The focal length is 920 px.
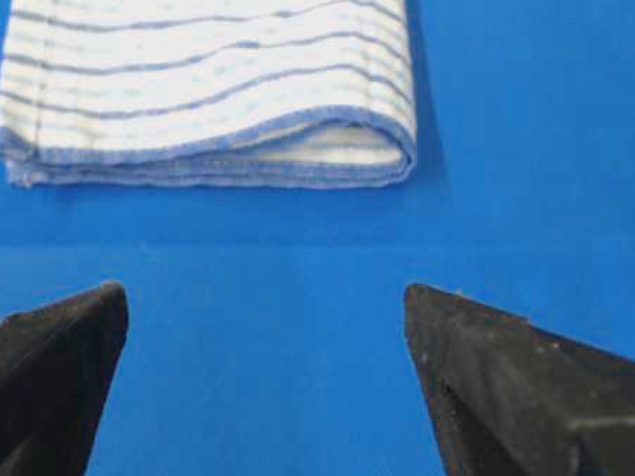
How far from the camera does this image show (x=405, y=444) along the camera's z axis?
29.9cm

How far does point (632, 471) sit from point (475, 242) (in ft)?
0.89

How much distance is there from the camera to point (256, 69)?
37.8 cm

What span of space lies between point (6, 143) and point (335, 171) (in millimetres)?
127

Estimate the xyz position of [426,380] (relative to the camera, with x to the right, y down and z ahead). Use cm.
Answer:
(1.7, 2.2, 14.2)

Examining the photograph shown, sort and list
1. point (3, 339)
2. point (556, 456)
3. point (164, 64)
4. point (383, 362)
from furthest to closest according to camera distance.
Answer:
1. point (164, 64)
2. point (383, 362)
3. point (3, 339)
4. point (556, 456)

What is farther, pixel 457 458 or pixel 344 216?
pixel 344 216

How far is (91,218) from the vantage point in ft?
1.15

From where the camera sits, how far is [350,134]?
0.37 meters

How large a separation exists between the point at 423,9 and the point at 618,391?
35.7cm

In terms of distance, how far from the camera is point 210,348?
0.32 meters

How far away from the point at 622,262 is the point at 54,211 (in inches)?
8.52

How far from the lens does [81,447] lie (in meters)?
0.13

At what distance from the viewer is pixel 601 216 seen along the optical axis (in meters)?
0.36

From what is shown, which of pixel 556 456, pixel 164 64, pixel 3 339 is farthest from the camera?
pixel 164 64

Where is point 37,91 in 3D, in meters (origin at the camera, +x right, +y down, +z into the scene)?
(-0.115, -0.060, 0.375)

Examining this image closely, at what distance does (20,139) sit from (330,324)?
14.0cm

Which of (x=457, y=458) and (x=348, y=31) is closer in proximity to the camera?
(x=457, y=458)

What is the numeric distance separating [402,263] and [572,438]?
0.838ft

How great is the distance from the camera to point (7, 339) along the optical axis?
11.5cm

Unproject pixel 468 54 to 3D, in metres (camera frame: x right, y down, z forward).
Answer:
(0.067, -0.081, 0.415)

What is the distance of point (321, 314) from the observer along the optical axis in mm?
329

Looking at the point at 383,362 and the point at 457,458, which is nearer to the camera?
the point at 457,458
